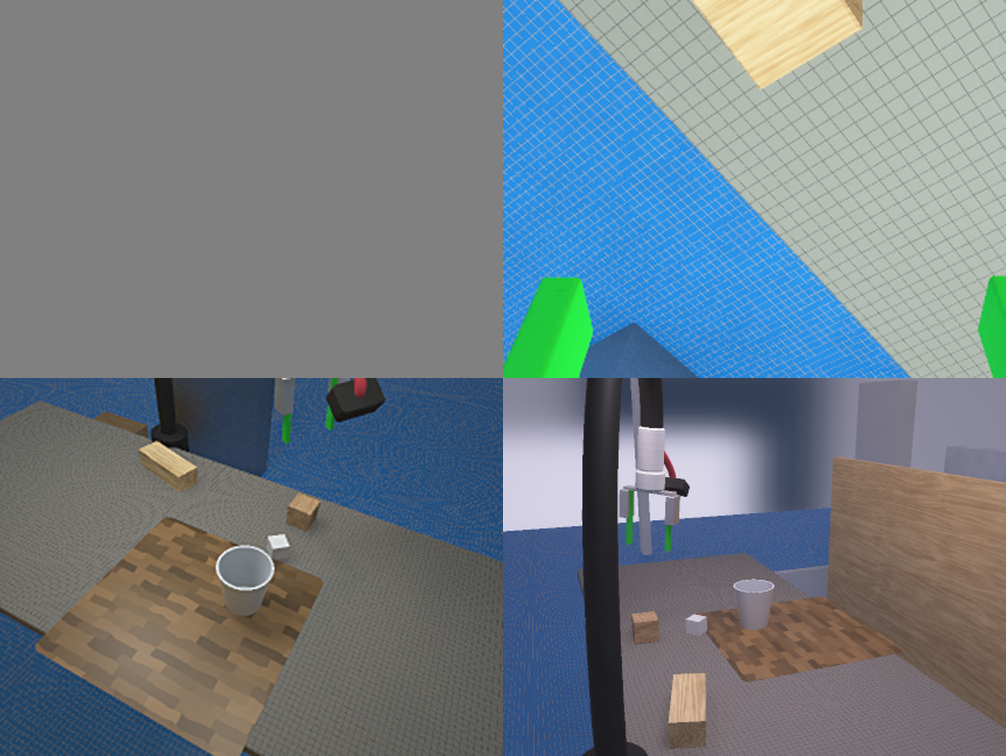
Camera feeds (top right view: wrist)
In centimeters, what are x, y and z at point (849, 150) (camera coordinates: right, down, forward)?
(4.7, -1.9, 32.6)

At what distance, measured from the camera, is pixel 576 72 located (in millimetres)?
1095

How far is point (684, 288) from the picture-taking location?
4.385 feet

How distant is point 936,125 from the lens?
312 millimetres

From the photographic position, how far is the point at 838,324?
1.339 m

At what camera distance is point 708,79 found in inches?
12.42

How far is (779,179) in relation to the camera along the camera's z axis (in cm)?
34.2

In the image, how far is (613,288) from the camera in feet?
4.468

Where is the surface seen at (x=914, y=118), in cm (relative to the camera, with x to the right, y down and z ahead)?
(7.6, -3.3, 31.2)

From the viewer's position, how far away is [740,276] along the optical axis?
4.258 ft

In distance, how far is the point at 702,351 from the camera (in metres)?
1.433

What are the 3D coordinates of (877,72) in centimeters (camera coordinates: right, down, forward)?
(5.7, -5.3, 30.1)
